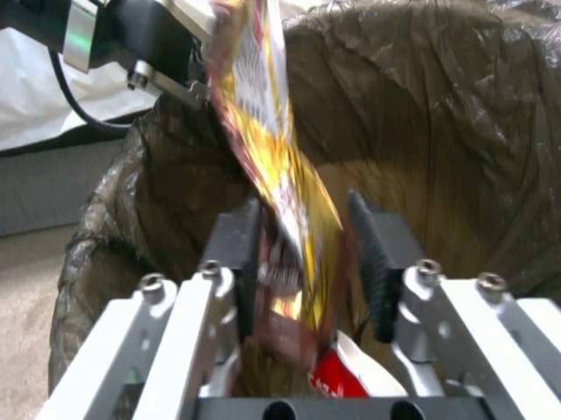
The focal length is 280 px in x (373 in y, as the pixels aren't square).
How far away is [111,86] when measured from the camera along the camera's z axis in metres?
0.536
